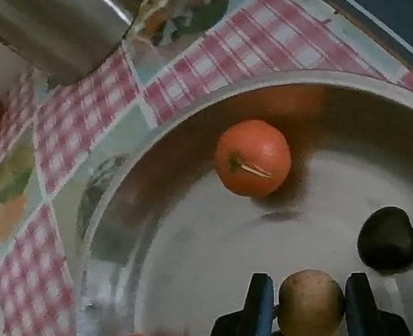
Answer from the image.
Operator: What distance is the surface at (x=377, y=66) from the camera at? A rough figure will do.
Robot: Looks like 0.18 m.
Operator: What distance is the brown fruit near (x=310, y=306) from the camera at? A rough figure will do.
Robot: Looks like 0.11 m.
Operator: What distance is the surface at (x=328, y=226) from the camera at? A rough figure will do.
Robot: Looks like 0.17 m.
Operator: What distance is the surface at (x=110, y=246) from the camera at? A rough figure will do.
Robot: Looks like 0.21 m.
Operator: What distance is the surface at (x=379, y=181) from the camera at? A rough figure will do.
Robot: Looks like 0.15 m.
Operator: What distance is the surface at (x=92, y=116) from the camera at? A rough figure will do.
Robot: Looks like 0.30 m.
